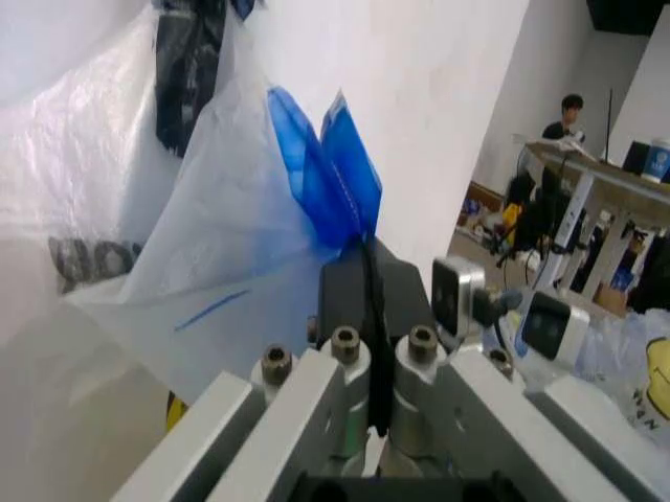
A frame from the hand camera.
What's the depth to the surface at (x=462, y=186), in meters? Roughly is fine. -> 0.58 m
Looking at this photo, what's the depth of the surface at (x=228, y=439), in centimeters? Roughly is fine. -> 7 cm
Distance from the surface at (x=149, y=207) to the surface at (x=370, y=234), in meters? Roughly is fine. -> 0.14 m
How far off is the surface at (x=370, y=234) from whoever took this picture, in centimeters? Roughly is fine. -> 14 cm
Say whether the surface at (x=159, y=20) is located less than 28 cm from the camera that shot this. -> yes
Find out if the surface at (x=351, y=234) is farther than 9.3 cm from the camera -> yes
